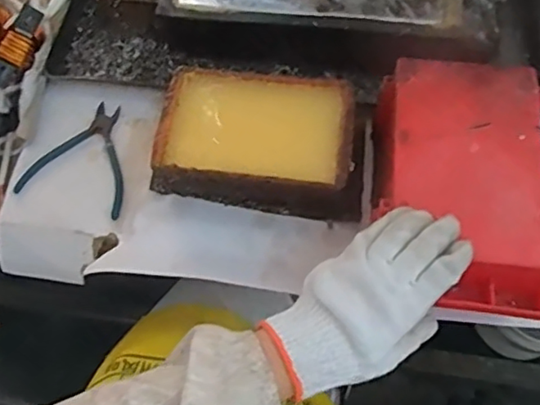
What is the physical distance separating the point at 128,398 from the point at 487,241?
12.14 inches

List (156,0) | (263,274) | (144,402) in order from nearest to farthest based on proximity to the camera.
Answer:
(144,402) → (263,274) → (156,0)

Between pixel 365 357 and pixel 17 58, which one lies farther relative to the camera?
pixel 17 58

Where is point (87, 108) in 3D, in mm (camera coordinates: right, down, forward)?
(-222, -115, 711)

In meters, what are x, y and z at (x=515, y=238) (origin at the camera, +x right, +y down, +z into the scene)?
(0.204, 0.028, 0.505)

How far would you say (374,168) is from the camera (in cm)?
66.7

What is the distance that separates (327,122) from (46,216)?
0.330 m

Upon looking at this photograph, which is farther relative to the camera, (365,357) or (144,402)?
(365,357)

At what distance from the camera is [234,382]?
0.403 m

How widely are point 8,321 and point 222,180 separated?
3.310ft

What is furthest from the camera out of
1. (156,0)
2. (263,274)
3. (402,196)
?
(156,0)

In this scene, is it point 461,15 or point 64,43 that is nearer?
point 461,15

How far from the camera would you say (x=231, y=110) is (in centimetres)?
63.5

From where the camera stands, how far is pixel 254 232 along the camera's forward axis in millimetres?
638

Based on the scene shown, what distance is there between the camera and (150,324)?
0.689 meters

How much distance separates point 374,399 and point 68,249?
903mm

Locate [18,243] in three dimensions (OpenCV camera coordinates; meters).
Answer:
(-0.283, 0.045, 0.669)

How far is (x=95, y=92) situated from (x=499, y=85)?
0.461m

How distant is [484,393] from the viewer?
1.320 meters

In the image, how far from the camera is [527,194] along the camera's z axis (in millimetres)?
523

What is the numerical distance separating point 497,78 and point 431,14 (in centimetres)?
12.6

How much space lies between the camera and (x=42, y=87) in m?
0.711

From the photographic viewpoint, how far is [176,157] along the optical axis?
62.1 centimetres
